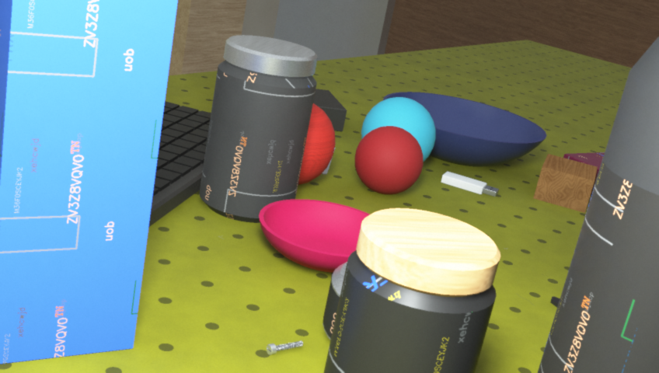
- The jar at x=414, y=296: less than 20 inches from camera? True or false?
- True
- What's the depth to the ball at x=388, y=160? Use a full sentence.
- From where the picture was taken, the ball at x=388, y=160 is about 27.2 inches away.
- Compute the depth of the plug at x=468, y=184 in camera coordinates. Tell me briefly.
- The depth of the plug at x=468, y=184 is 30.5 inches.
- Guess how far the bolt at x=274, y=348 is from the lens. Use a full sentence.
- From where the picture was taken, the bolt at x=274, y=348 is about 17.7 inches away.
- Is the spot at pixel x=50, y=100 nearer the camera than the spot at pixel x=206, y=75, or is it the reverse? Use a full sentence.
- Out of the spot at pixel x=50, y=100 and the spot at pixel x=206, y=75, closest to the camera is the spot at pixel x=50, y=100.
